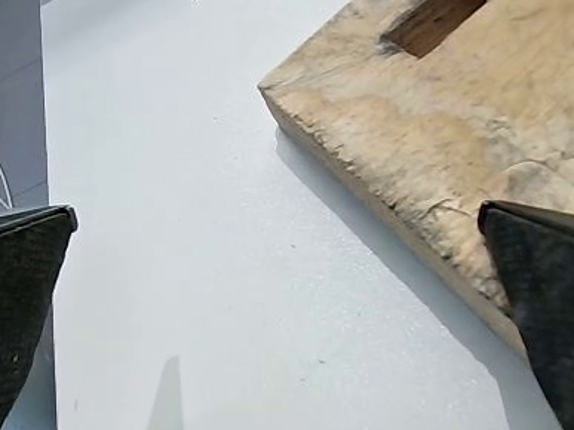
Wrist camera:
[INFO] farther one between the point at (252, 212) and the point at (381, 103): the point at (252, 212)
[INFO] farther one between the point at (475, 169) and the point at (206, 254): the point at (206, 254)
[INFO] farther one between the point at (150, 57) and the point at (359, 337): the point at (150, 57)
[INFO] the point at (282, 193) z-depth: 142 millimeters
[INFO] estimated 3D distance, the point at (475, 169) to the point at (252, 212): 68 millimeters
